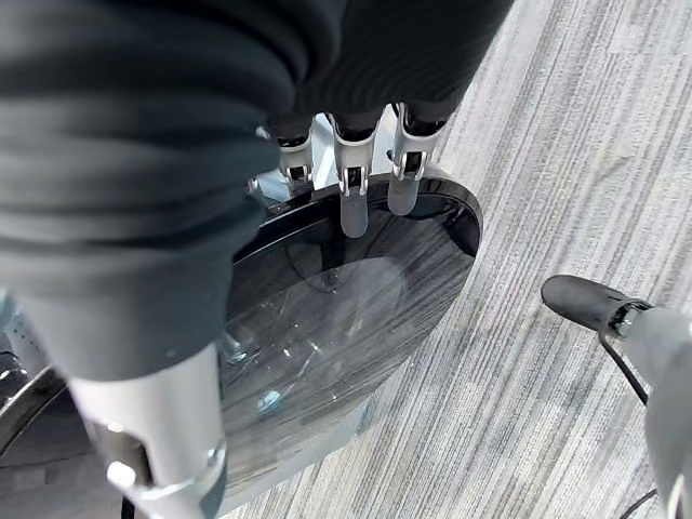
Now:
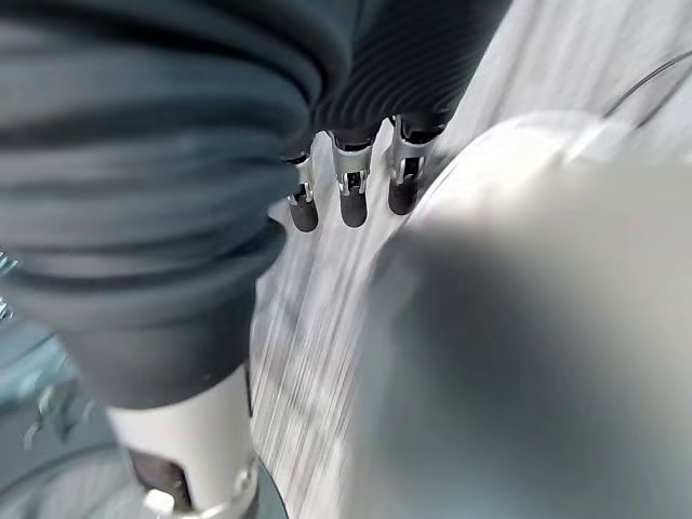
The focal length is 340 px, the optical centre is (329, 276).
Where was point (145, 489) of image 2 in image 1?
on the gripper
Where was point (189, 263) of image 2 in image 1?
on the gripper
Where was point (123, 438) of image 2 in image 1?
on the gripper
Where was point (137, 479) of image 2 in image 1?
on the gripper
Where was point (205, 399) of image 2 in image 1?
on the gripper
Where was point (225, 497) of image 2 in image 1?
on the gripper
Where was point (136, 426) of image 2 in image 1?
on the gripper
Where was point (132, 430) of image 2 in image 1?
on the gripper
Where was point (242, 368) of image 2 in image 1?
on the gripper
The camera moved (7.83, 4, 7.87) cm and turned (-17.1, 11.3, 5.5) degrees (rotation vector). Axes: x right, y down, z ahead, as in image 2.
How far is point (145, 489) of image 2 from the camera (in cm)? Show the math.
Same point in image 1: it moves with the camera, so can't triangulate
Depth ≈ 7.5 cm
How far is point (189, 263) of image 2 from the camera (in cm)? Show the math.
Same point in image 1: it moves with the camera, so can't triangulate
Depth ≈ 6.2 cm
